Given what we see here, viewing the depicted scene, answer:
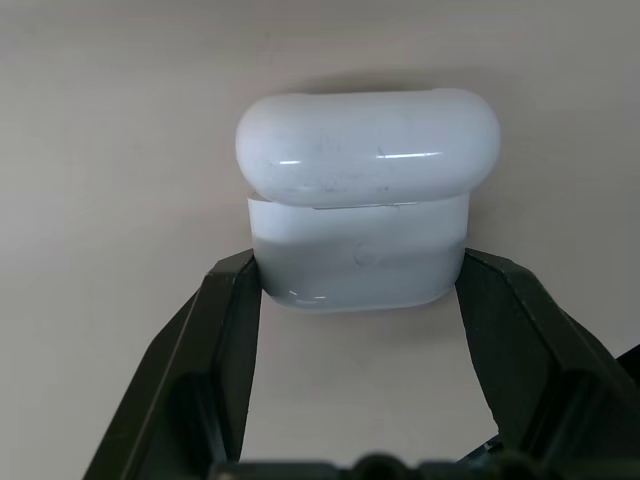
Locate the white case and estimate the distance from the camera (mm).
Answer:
[365, 216], 82 mm

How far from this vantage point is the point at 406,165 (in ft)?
0.239

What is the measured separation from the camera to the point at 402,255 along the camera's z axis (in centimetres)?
8.6

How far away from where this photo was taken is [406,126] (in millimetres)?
72

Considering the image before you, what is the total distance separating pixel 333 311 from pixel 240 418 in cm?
3.2

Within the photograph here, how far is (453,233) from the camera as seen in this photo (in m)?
0.085

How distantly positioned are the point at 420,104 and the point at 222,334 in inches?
2.17

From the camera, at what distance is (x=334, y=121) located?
7.2 cm

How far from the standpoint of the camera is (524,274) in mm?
77

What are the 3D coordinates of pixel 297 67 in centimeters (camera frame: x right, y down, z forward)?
(-0.5, -4.1, 9.3)

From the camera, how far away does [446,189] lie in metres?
0.077

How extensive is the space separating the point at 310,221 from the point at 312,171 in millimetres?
13

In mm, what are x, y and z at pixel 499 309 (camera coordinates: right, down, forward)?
(35, 13, 76)

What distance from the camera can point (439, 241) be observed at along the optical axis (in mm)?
85

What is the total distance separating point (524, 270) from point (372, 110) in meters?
0.044
